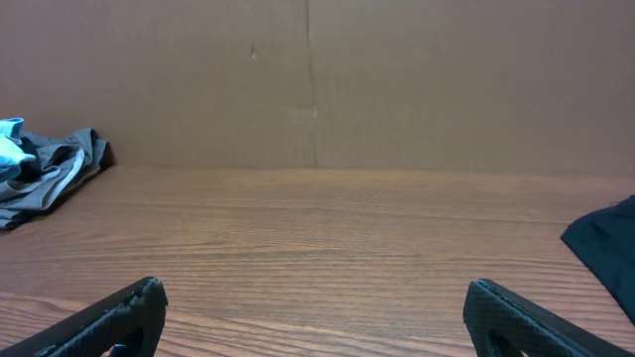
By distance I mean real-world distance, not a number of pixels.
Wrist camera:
Between point (350,330) and point (454,23), the distance is 0.474 m.
Between point (454,23) and point (350,330), the object deeper in the scene is point (454,23).
Of point (137,50) and point (264,288), the one sitting further away is point (137,50).
In camera coordinates, point (312,117) has a depth of 0.606 m.
Point (137,50) lies at a distance from point (264,288) of about 0.514 m.
From the camera's viewpoint, the closer of point (566,306) and point (531,28) is point (566,306).
Point (566,306) and point (312,117) are 0.454 m apart.
